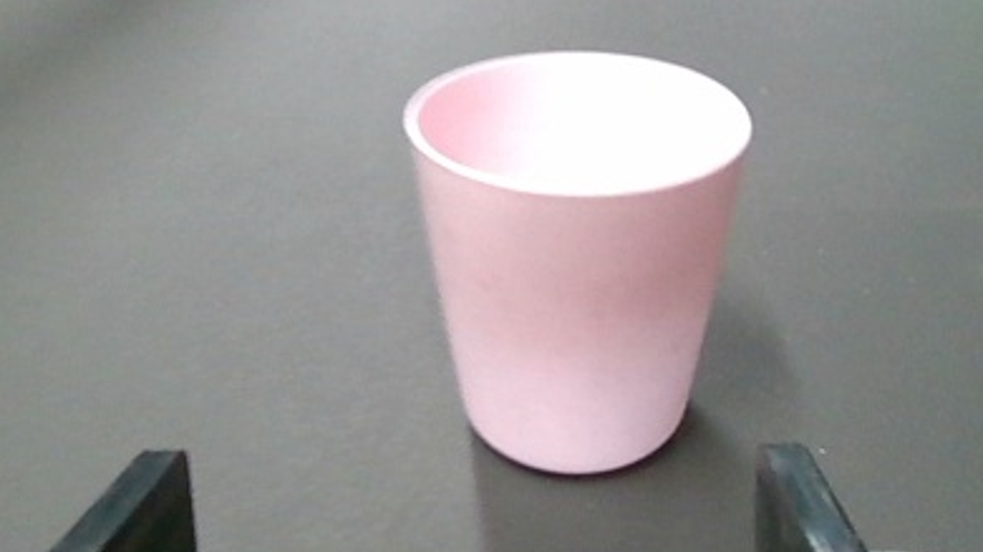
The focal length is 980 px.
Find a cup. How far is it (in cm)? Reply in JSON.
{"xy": [575, 258], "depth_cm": 19.2}
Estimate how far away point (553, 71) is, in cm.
24.8
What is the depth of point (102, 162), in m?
0.379
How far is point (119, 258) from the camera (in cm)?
31.4
